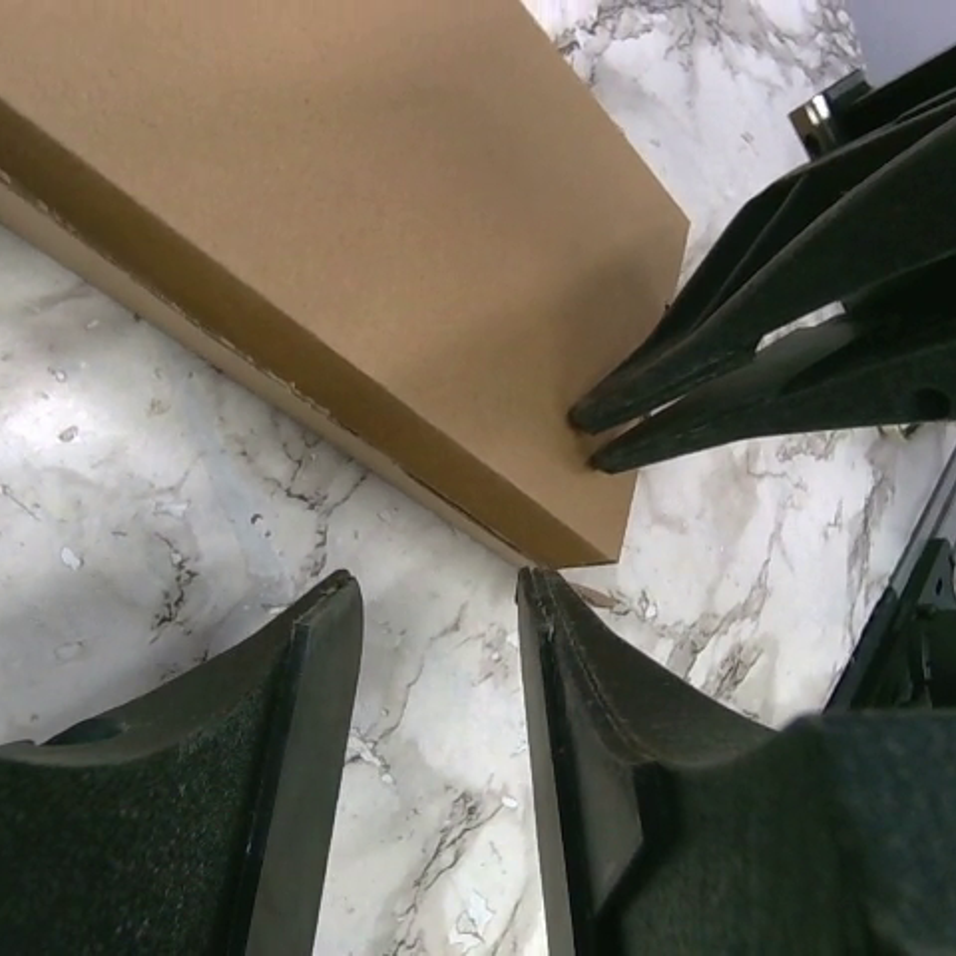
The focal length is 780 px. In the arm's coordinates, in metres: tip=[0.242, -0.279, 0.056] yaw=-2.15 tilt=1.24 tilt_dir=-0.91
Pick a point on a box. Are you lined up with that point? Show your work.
Box: pixel (375, 204)
Where the gripper would land if lowered straight down: (309, 601)
Error right in the image ≈ -0.008 m (as if seen from straight overhead; perspective puts the point's pixel right of the landing spot)
Error up in the image ≈ 0.084 m
Image right, in the arm's axes = (cos(yaw), sin(yaw)) = (cos(-2.15), sin(-2.15)) = (-0.547, -0.837)
Image up, in the arm's axes = (-sin(yaw), cos(yaw)) = (0.837, -0.547)
Move = error right · image right + error up · image up = -0.008 · (-0.547, -0.837) + 0.084 · (0.837, -0.547) = (0.075, -0.039) m
Goal = tip + move = (0.242, -0.279) + (0.075, -0.039) = (0.317, -0.318) m
Distance to move = √(0.075² + (-0.039)²) = 0.085 m
Lined up (within 0.02 m)? 0.085 ≥ 0.02, so no
